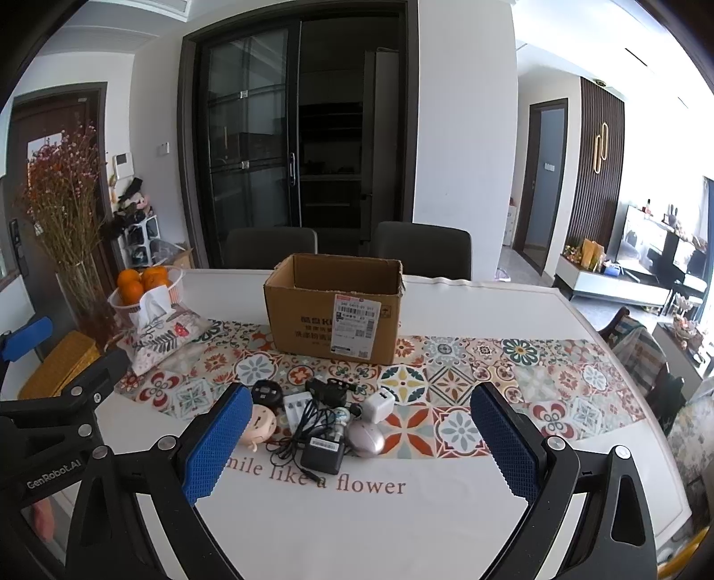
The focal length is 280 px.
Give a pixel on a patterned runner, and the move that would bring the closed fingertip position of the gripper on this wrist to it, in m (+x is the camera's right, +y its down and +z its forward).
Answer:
(513, 393), offset (0.282, 0.123, 0.308)

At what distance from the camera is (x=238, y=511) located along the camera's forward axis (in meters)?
0.26

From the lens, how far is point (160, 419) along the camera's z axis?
0.36 metres

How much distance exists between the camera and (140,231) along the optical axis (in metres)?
1.47

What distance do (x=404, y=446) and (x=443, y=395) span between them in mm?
124

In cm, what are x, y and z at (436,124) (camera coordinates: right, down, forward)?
(41.8, -101.4, 123.7)

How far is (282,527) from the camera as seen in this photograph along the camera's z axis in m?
0.25

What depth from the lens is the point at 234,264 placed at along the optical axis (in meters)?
0.93

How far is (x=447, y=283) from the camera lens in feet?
2.65

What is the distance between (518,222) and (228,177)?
3545mm

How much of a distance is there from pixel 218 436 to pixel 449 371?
0.48 m

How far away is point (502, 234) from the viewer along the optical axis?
1.55 m

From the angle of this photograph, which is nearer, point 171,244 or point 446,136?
point 446,136

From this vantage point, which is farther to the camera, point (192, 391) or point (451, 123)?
point (451, 123)

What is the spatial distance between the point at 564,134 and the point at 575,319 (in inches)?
105.48

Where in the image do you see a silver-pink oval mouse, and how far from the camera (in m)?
[365,438], 0.347 m

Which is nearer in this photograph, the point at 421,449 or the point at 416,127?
the point at 421,449

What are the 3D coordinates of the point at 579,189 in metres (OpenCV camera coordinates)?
(2.143, -1.154, 1.876)

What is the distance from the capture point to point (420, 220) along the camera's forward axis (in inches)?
61.18

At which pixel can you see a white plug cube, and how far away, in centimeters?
(378,405), 37.8 centimeters
